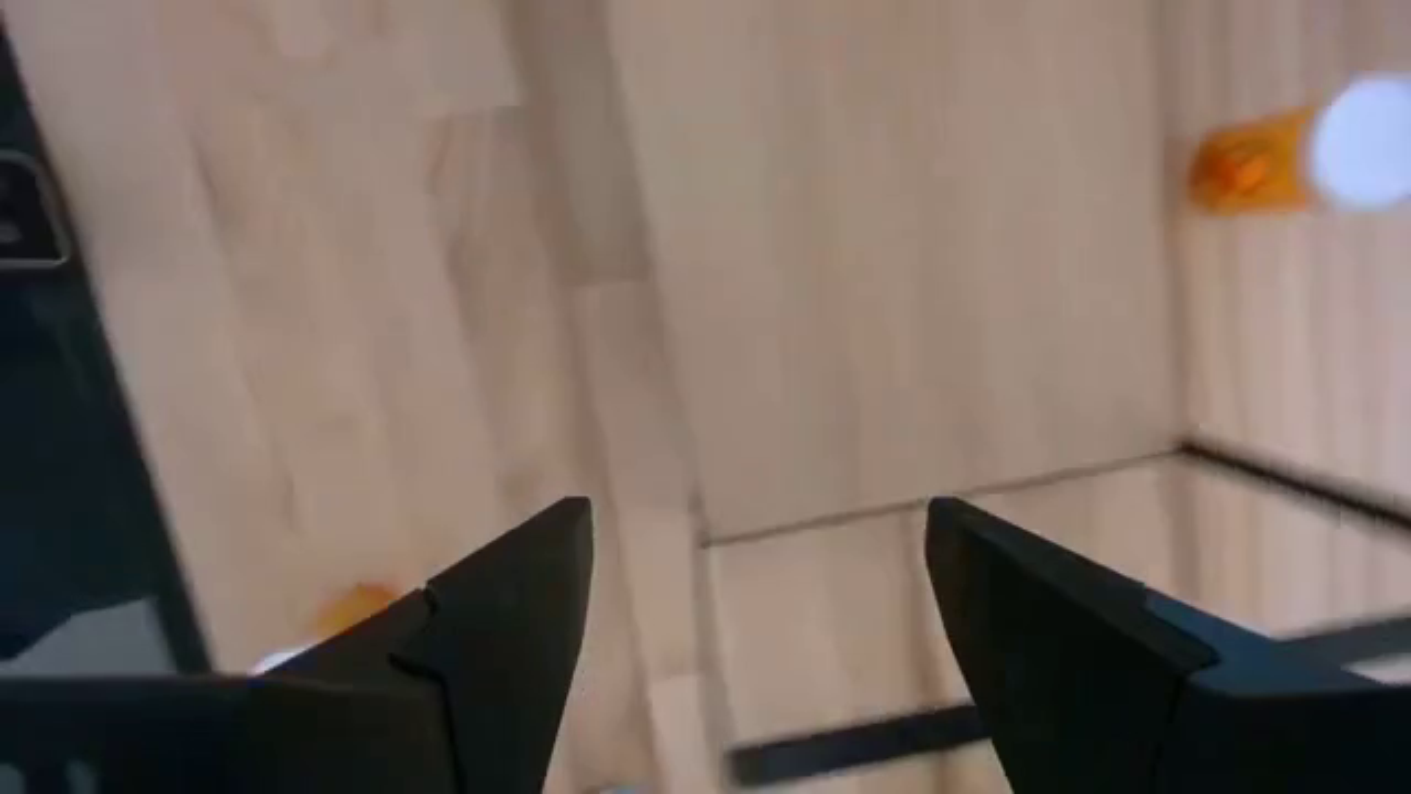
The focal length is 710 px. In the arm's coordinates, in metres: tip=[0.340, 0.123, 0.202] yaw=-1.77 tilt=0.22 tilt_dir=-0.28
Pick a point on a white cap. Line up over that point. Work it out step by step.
White cap: at (1359, 151)
Where the gripper would land: (724, 391)
Offset right in the picture ≈ 0.225 m
Offset up in the picture ≈ 0.087 m
Picture right, in the arm's axes = (cos(yaw), sin(yaw)) = (cos(-1.77), sin(-1.77)) = (-0.198, -0.980)
Picture up, in the arm's axes = (-sin(yaw), cos(yaw)) = (0.980, -0.198)
Move = offset right · picture right + offset up · picture up = 0.225 · (-0.198, -0.980) + 0.087 · (0.980, -0.198) = (0.041, -0.238) m
New position = tip + move = (0.340, 0.123) + (0.041, -0.238) = (0.381, -0.115) m
Length of the move = √(0.041² + (-0.238)²) = 0.242 m
Already lined up (within 0.02 m)? 0.242 ≥ 0.02, so no
